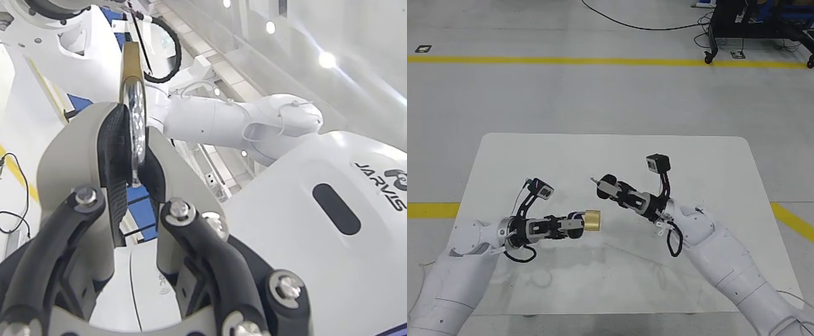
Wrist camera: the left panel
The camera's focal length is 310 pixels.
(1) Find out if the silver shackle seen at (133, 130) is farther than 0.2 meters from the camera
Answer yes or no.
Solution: no
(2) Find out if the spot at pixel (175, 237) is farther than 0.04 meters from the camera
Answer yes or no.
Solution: yes
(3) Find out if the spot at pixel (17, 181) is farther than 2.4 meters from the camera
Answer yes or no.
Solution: no
